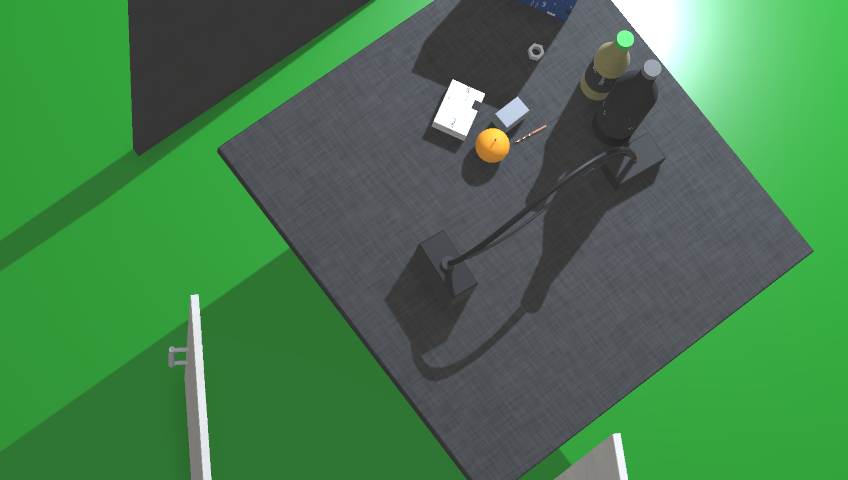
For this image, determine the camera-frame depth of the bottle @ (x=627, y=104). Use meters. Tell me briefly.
I'd estimate 3.38 meters.

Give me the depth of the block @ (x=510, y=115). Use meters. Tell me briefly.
Around 3.52 meters.

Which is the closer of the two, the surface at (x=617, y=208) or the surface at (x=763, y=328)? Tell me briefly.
the surface at (x=617, y=208)

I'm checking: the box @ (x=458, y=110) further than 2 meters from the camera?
Yes

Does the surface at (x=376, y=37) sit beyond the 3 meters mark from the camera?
Yes

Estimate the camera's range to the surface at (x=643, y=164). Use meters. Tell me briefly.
Maybe 3.52 meters.

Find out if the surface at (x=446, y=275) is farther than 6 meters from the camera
No

